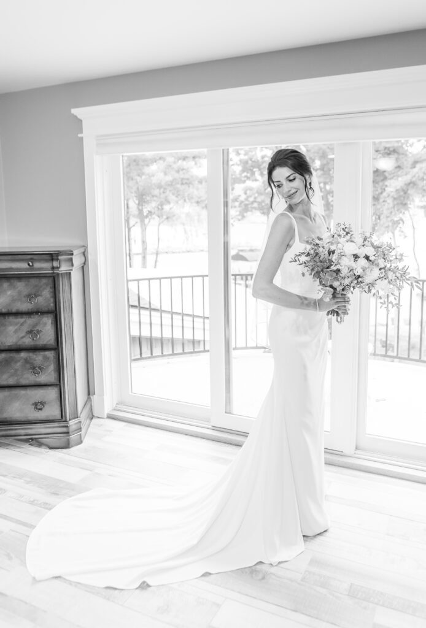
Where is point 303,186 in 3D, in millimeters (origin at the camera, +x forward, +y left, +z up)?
(2408, -413, 583)

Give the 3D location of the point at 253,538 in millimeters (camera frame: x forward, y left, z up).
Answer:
(2334, -180, -991)

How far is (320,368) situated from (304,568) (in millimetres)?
864

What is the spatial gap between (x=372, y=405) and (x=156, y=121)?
2237 mm

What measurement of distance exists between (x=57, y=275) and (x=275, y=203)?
4.71ft

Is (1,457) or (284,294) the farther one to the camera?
(1,457)

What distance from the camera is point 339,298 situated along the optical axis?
2271mm

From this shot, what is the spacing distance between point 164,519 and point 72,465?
96cm

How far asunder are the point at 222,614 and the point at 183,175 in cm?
260

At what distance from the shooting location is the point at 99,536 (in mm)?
2416

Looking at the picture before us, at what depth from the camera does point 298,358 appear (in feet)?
7.79

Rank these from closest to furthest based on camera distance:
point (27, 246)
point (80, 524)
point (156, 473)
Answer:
point (80, 524) → point (156, 473) → point (27, 246)

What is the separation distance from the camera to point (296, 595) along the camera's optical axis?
2.10 metres

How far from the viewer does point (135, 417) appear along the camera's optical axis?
3.90m

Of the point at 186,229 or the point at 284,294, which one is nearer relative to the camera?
the point at 284,294

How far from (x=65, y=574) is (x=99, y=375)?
185cm

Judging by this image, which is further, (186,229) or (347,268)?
(186,229)

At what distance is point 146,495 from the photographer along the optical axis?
277 centimetres

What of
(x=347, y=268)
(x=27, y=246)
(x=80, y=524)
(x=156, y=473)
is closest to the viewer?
(x=347, y=268)

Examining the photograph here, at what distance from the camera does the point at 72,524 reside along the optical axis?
2.52 m

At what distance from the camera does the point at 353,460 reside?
10.5 feet

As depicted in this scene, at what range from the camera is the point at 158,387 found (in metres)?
4.02

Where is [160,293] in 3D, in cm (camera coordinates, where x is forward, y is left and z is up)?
(382, 38, 15)
